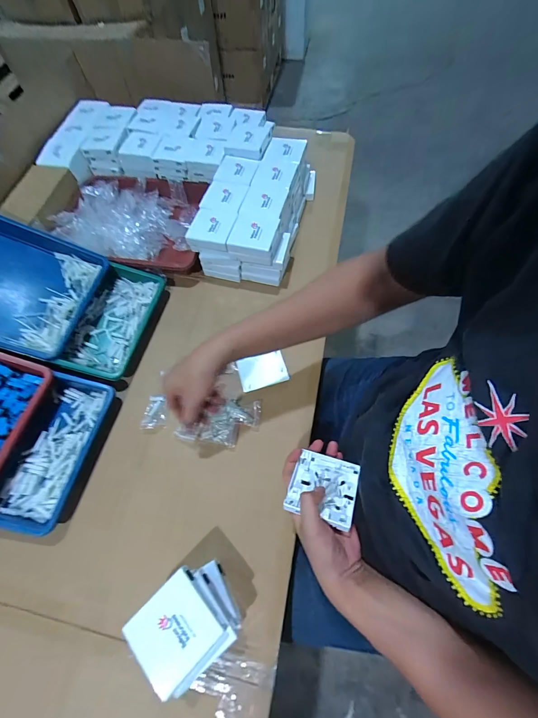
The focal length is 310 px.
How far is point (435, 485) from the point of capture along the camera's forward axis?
0.946 ft

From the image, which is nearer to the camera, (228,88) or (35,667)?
(35,667)

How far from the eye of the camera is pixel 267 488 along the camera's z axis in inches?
19.13

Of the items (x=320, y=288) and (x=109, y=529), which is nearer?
(x=320, y=288)

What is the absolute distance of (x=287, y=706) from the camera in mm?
884

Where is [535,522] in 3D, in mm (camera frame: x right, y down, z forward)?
(186, 114, 214)

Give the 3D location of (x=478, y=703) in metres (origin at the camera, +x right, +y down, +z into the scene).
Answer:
(0.187, 0.308, 0.275)

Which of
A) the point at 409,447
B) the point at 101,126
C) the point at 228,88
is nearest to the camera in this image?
the point at 409,447

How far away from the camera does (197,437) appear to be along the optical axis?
516 millimetres

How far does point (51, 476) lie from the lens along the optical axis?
1.601 feet

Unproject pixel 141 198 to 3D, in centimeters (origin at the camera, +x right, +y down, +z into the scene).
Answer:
(-30.2, -38.2, 72.9)

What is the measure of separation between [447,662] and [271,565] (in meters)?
0.224

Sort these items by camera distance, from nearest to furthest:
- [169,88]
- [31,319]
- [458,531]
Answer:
[458,531]
[31,319]
[169,88]

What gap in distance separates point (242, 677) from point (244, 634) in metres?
0.042

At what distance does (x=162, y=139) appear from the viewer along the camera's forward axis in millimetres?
690

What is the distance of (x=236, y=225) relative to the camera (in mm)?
592

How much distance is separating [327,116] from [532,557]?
2779 mm

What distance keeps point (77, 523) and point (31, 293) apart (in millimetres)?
417

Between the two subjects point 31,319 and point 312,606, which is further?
point 31,319

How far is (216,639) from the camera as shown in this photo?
34.4 centimetres

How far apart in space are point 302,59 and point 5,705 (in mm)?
2995

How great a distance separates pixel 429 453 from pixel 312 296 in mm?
227

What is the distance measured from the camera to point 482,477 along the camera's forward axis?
262 millimetres
